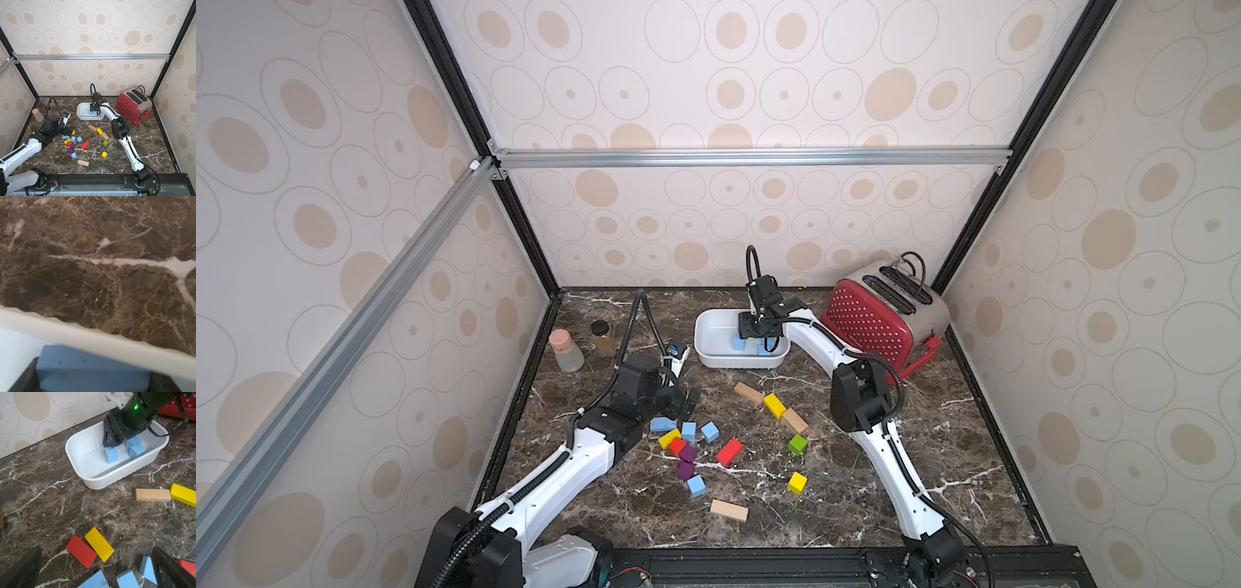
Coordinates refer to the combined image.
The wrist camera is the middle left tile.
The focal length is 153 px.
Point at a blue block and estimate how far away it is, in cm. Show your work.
Location: (92, 368)
Endpoints: (37, 372), (149, 374)
Apparent span = √((149 − 37)² + (374 − 372)²) = 112 px
True span ≈ 5.6 cm
Distance from the camera = focal length × true span ÷ apparent span = 153 × 5.6 ÷ 112 = 7.6 cm
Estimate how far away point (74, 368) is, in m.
0.075
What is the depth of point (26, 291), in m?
0.125
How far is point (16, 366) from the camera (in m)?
0.114
